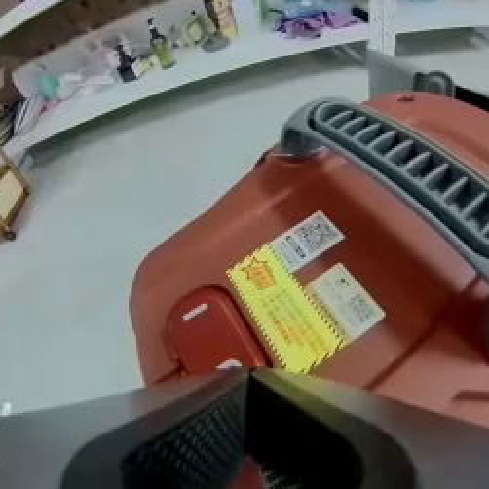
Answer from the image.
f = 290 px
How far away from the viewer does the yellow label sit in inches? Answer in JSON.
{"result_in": 4.8}
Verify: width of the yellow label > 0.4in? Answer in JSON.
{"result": true}
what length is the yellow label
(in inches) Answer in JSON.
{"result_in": 2.3}
